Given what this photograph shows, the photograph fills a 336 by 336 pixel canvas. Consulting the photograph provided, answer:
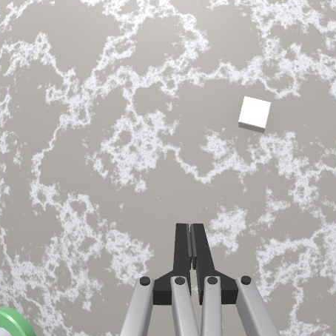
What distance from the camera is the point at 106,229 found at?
307 millimetres

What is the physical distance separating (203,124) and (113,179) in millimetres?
106

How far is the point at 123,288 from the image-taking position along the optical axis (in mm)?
299

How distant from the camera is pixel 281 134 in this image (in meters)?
0.269

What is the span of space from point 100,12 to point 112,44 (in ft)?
0.175

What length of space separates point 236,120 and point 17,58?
0.297 metres

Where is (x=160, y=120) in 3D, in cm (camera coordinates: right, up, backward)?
(-0.7, 4.8, -29.9)

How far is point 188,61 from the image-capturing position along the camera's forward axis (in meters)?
0.296

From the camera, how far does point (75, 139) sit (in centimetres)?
32.3

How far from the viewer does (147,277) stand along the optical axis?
0.407ft

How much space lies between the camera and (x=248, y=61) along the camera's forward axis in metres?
0.280

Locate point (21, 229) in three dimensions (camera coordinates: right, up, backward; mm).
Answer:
(-179, -75, -336)

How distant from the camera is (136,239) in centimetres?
29.8
